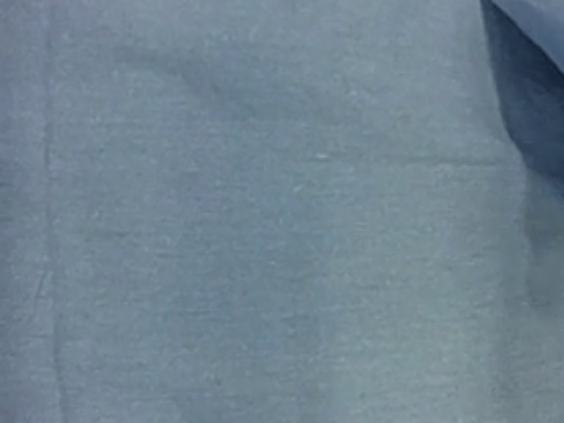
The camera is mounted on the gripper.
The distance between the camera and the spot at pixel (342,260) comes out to 8 inches.
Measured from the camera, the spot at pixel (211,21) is 7 inches away.
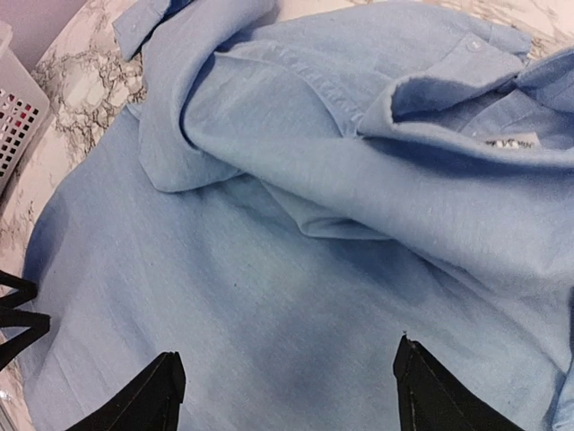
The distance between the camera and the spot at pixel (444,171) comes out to 4 inches.
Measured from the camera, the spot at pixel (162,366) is 3 inches away.
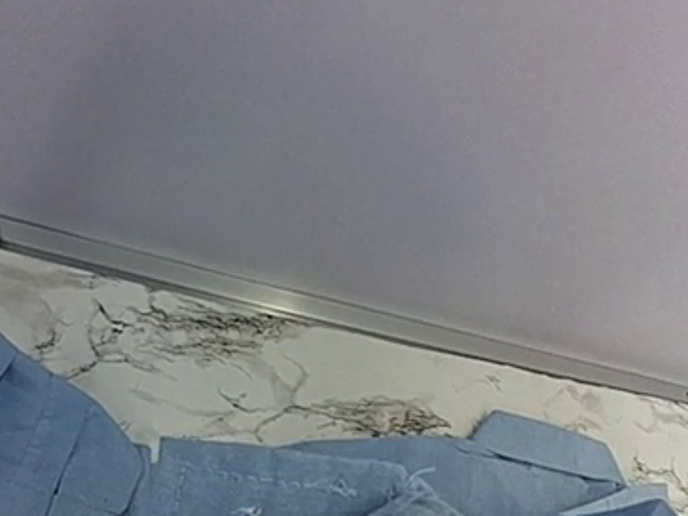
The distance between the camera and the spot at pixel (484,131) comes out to 15 inches.
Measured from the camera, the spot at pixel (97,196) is 18 inches away.
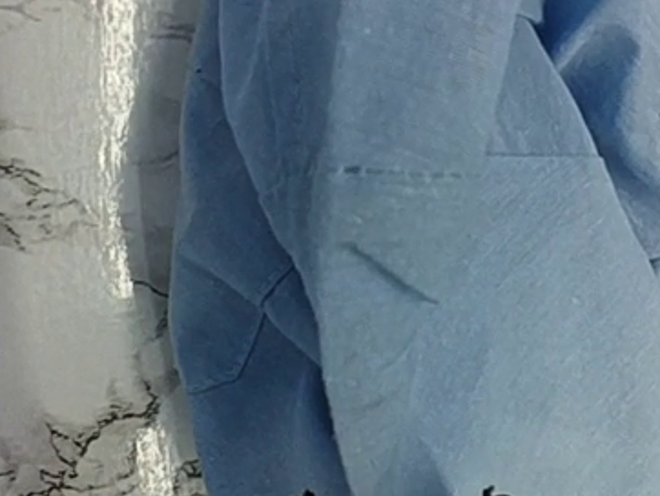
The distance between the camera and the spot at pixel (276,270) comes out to 5 inches.
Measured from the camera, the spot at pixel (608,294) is 6 inches away.
